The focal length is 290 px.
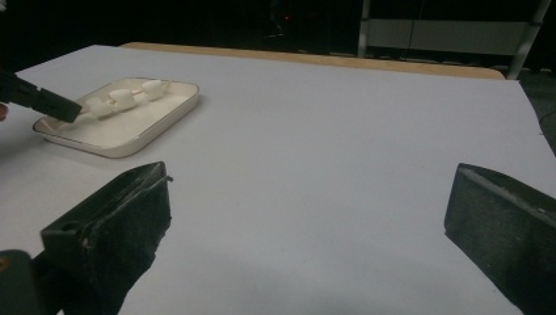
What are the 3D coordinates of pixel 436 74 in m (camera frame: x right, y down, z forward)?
(0.237, -0.124, 0.423)

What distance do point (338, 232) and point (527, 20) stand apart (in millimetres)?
1678

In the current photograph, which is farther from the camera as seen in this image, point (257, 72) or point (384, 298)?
point (257, 72)

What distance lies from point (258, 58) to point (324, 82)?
0.20 metres

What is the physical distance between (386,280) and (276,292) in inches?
2.59

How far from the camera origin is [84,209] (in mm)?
62

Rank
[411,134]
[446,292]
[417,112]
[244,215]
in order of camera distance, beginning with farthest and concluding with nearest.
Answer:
[417,112] → [411,134] → [244,215] → [446,292]

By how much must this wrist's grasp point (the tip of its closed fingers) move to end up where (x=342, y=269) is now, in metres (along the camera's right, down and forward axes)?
(0.032, 0.063, 0.063)

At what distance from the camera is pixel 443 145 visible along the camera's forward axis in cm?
26.5

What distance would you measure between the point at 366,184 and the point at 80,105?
36.7 centimetres

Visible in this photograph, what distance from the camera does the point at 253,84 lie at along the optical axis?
0.40 meters

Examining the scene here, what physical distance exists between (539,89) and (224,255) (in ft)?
6.26

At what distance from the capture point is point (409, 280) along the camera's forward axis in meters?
0.17

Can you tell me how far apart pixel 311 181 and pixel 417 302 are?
0.11 meters

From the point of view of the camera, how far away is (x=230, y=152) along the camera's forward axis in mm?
281

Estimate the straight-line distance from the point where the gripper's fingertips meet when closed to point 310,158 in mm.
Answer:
154

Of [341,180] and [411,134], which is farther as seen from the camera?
[411,134]

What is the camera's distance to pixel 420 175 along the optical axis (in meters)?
0.23

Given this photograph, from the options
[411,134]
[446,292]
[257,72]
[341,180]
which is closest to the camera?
[446,292]

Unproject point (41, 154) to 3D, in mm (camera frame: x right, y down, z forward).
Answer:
(-253, -3, 303)

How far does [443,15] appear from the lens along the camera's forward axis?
1415mm

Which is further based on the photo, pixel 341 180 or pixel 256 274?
pixel 341 180

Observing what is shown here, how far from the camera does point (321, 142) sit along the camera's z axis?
282 mm

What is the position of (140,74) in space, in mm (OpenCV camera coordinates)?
(-228, -139, 475)

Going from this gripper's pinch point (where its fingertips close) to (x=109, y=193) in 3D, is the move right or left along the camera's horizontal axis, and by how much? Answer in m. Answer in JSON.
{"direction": "left", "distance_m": 0.049}

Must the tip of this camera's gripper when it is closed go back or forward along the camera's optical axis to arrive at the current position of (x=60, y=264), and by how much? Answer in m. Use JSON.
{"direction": "back", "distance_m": 0.057}

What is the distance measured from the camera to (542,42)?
57.76 inches
